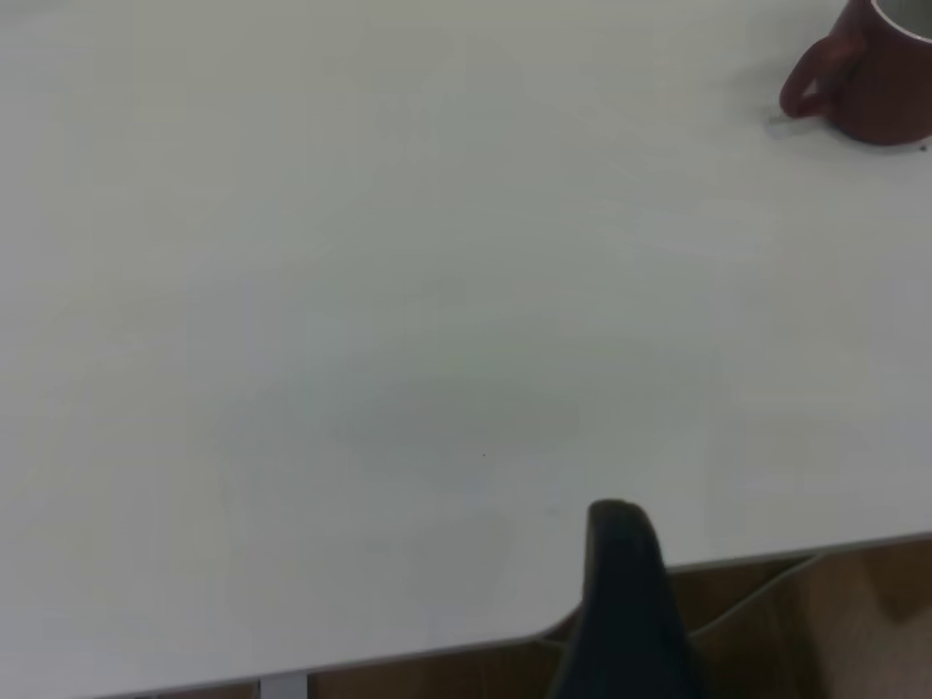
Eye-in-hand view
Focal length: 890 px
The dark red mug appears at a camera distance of 53.4 centimeters.
